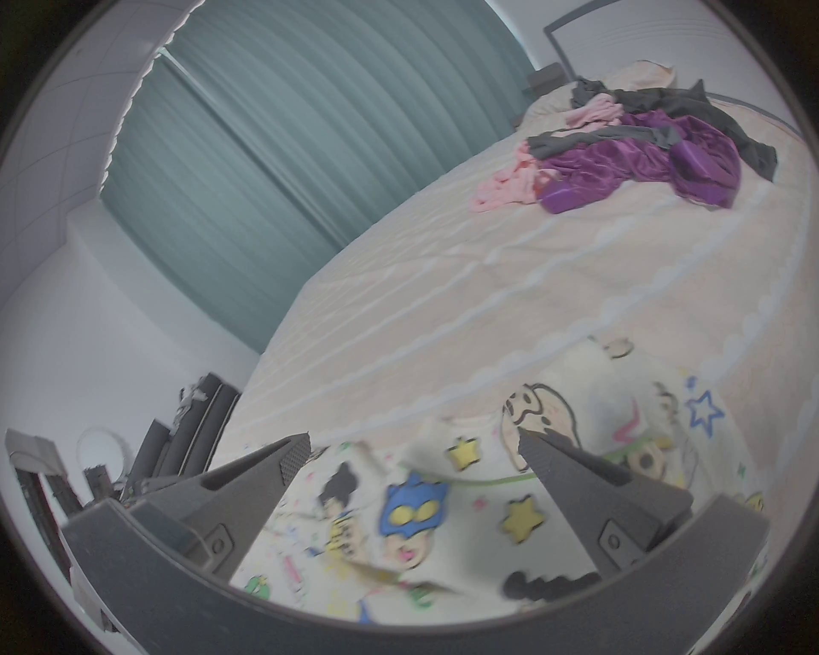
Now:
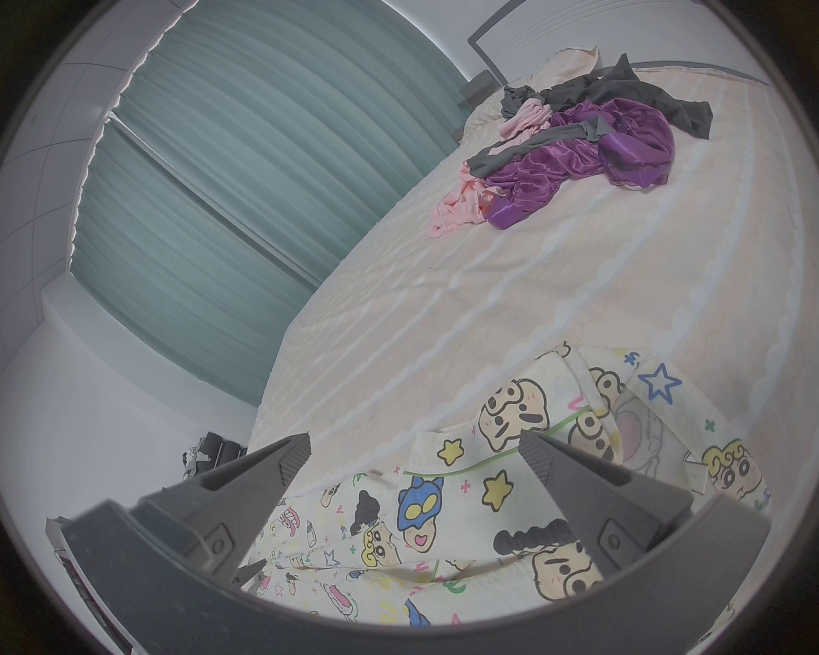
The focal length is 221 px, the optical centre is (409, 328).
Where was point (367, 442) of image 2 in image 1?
[360, 408]
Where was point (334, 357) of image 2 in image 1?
[346, 315]
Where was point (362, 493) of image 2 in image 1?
[343, 465]
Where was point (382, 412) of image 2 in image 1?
[384, 380]
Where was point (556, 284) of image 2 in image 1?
[608, 278]
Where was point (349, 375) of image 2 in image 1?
[357, 336]
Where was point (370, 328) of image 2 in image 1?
[389, 291]
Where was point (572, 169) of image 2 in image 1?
[637, 169]
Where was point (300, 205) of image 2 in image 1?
[341, 162]
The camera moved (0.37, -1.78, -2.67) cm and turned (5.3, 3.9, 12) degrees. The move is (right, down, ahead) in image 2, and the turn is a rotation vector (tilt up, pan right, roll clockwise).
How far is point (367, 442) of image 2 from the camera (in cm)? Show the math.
Match in image 1: (360, 408)
Lens distortion: too large to triangulate
Depth ≈ 25.0 cm
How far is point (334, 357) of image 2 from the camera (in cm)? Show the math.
Match in image 1: (346, 315)
Lens distortion: small
Corrected for the turn = (346, 315) rotated by (-5.3, -3.9, -12) degrees = (330, 351)
Parallax in y = 351 − 357 = -6 px, too small to triangulate
Depth ≈ 46.3 cm
